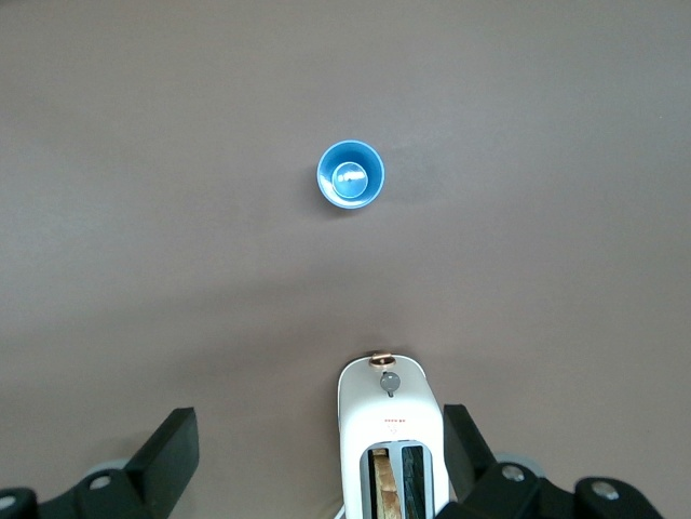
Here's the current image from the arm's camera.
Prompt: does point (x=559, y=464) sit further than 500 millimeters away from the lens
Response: Yep

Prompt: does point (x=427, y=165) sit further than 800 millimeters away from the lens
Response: Nope

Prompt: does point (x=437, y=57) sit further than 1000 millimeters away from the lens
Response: Nope

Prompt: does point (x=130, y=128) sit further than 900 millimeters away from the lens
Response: Nope

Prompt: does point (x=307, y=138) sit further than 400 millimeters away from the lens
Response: Yep

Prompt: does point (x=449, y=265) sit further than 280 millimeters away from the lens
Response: Yep

